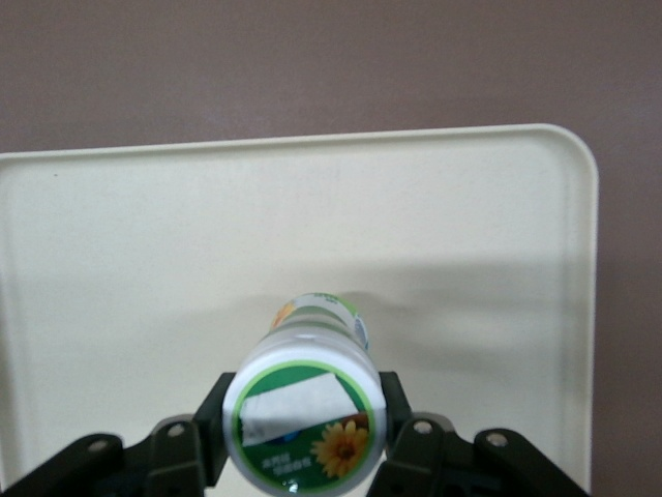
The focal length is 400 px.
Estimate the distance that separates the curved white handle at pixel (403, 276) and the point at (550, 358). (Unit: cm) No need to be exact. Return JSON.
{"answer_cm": null}

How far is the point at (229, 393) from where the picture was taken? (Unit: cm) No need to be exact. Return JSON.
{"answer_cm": 13}

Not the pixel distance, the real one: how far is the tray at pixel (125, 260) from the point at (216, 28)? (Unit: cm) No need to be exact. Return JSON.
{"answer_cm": 16}

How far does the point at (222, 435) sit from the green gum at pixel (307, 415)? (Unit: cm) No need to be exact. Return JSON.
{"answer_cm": 3}

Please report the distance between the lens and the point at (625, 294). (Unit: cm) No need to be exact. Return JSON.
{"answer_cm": 24}

